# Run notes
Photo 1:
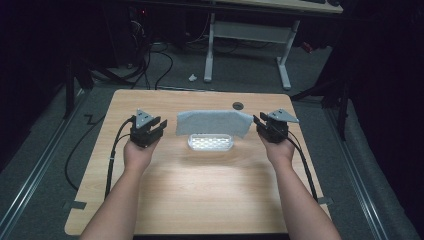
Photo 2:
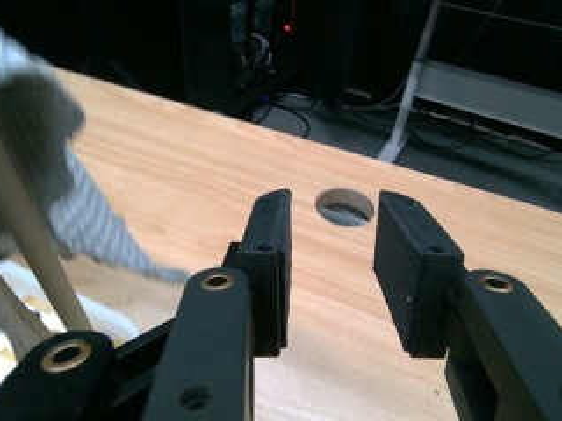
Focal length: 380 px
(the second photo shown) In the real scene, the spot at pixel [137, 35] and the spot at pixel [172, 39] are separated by 0.20 metres, point to point.
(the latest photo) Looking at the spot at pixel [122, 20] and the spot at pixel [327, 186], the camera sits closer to the spot at pixel [327, 186].
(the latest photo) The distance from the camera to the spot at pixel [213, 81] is 1.52 metres.
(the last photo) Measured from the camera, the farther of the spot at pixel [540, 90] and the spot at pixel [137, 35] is the spot at pixel [137, 35].
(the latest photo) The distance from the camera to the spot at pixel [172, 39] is 1.62 metres.
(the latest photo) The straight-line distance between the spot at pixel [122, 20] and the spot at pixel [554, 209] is 1.71 metres.
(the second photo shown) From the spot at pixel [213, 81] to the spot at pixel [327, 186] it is 1.31 metres.
